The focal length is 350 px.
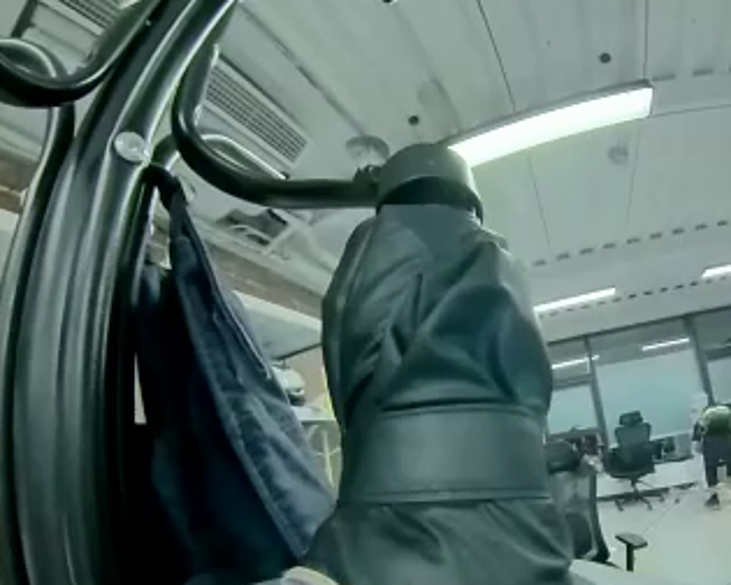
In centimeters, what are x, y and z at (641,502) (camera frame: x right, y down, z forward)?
(329.0, 239.1, 284.4)

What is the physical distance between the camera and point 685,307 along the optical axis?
3.324 m

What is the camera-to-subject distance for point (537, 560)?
54mm

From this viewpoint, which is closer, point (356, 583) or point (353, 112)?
point (356, 583)

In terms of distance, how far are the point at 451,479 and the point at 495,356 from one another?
3.3 centimetres

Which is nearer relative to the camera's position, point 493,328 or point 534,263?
point 493,328

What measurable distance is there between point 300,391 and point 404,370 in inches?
60.08

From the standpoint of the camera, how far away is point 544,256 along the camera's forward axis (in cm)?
320.2

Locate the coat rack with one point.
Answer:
[80, 314]

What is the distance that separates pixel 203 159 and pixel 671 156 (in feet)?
9.559

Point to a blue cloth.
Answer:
[228, 428]

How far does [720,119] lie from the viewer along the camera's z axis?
1.526 meters

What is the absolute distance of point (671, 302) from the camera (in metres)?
3.420

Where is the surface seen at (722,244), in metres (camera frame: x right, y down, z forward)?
(3.461, -0.750, 2.506)

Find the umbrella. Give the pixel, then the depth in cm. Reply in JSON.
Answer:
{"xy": [435, 428], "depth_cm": 7.6}

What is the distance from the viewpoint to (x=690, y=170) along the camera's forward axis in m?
1.969

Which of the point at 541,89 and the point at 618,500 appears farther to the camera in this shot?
the point at 618,500

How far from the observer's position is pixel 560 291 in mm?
3428

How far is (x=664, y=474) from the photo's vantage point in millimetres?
3004

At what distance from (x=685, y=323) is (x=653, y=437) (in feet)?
5.108
